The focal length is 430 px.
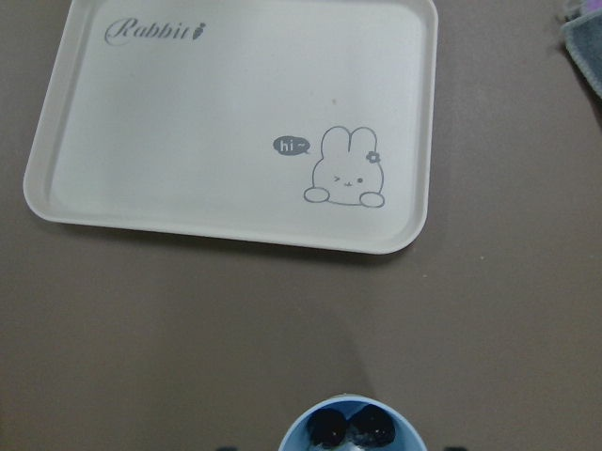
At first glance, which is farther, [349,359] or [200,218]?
[200,218]

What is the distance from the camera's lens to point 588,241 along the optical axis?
0.303 m

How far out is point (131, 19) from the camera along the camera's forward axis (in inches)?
14.74

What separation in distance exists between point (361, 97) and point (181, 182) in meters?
0.156

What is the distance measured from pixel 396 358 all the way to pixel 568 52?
0.884 feet

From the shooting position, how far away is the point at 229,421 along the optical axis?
0.295 meters

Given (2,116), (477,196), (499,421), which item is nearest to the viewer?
(499,421)

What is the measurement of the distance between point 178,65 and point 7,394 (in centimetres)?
28.1

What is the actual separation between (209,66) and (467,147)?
21.6cm

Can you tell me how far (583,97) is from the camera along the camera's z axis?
32.7cm

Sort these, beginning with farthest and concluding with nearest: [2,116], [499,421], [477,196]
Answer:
[2,116], [477,196], [499,421]

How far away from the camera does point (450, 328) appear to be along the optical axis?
0.976ft

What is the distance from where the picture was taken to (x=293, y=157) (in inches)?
13.13

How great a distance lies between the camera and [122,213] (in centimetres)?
33.4

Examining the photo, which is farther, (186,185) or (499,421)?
(186,185)

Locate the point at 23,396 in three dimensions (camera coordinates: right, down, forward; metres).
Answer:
(-0.199, 0.123, 0.309)

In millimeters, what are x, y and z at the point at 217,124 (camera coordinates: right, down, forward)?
(-67, -79, 345)

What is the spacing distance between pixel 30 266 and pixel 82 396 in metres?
0.107

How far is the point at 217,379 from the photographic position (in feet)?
0.990

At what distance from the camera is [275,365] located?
0.987ft

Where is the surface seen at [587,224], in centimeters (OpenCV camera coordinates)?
(20.1, 0.0, 30.6)

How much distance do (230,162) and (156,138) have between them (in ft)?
0.213

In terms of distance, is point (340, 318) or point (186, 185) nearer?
point (340, 318)
